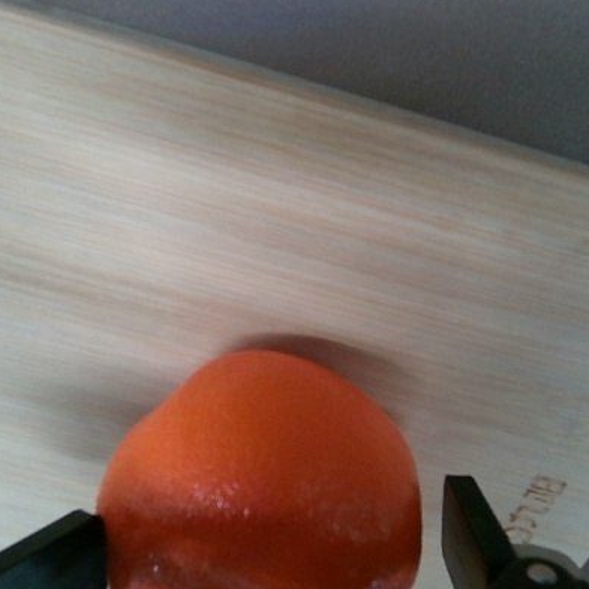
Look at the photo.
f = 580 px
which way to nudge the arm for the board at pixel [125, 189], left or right left
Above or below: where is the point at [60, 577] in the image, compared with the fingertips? below
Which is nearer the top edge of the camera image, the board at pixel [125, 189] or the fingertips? the board at pixel [125, 189]
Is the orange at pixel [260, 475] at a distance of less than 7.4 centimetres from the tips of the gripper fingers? yes
